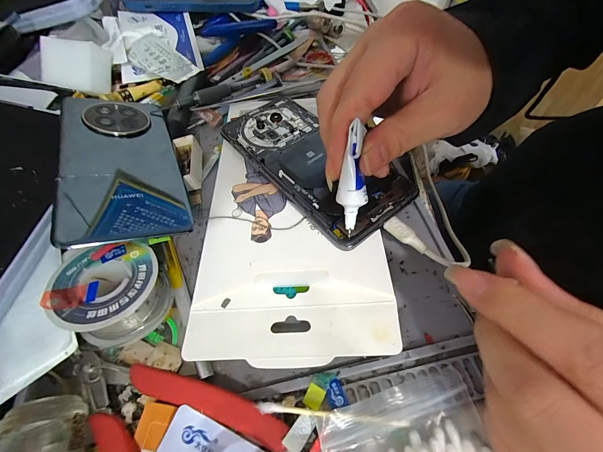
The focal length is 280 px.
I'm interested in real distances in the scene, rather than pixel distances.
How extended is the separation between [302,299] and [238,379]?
0.054 m

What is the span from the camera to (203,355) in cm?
14.6

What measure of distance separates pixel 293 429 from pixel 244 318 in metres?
0.060

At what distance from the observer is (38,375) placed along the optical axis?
13.7cm

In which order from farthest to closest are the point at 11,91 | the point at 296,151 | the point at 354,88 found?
the point at 11,91 > the point at 296,151 > the point at 354,88

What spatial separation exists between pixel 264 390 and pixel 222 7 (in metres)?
0.407

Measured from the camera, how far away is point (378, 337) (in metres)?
0.146

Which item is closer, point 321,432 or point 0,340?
point 321,432

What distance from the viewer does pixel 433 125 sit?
15.3 cm

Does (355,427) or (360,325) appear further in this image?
(360,325)

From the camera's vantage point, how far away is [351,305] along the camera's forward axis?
16.0 centimetres

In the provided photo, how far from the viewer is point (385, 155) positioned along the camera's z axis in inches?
5.89

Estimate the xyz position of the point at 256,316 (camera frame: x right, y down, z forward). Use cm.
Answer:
(-2.6, 5.2, 16.0)

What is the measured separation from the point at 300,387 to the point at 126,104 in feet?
0.853

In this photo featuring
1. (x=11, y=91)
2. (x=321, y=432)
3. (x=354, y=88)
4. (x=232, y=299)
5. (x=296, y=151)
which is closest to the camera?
(x=321, y=432)

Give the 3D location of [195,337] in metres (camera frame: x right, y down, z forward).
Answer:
(-0.059, 0.062, 0.154)

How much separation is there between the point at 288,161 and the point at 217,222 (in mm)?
70

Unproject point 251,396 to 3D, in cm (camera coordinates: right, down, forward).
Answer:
(-2.6, 8.7, 14.2)

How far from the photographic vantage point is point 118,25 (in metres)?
0.306

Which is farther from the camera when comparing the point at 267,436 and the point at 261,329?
the point at 261,329

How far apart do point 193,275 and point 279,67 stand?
250mm

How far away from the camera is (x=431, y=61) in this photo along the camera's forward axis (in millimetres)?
144

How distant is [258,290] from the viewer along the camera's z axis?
16.9 centimetres
